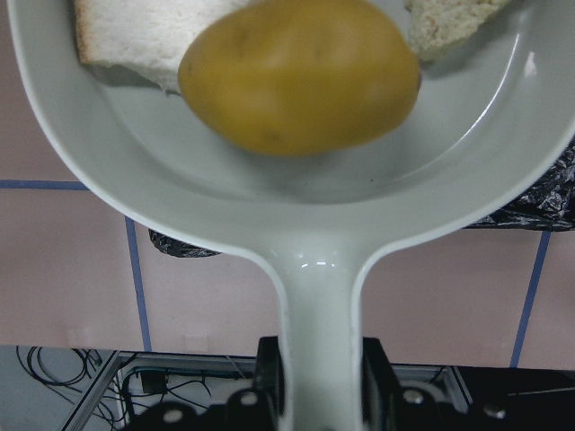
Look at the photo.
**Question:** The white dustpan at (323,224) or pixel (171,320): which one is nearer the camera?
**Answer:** It's the white dustpan at (323,224).

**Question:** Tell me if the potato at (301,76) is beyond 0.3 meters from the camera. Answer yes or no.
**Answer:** no

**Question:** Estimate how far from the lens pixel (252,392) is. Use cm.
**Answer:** Around 11.6 centimeters.

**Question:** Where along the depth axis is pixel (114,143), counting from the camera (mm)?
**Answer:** Depth: 178 millimeters.

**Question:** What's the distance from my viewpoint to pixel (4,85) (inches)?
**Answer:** It's about 17.3 inches away.

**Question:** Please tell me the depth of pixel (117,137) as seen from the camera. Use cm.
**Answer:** Around 18.2 centimeters.

